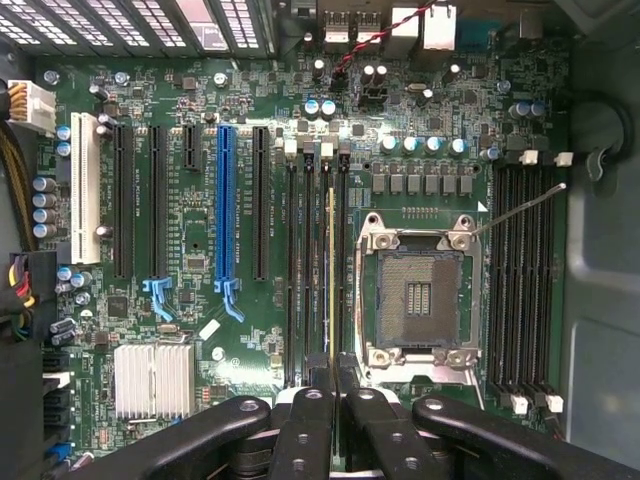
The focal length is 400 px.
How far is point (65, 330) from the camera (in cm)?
23.2
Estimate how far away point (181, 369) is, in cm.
23.3
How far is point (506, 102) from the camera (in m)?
0.24
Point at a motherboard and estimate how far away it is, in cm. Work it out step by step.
Position in the image: (258, 215)
Opposite edges: (57, 257), (564, 238)
Size in the image = √((564 - 57)² + (257 - 238)²) = 507 px
True size ≈ 30.7 cm
Distance from the camera = focal length · true size / size in the image = 400 · 30.7 / 507 = 24.2 cm
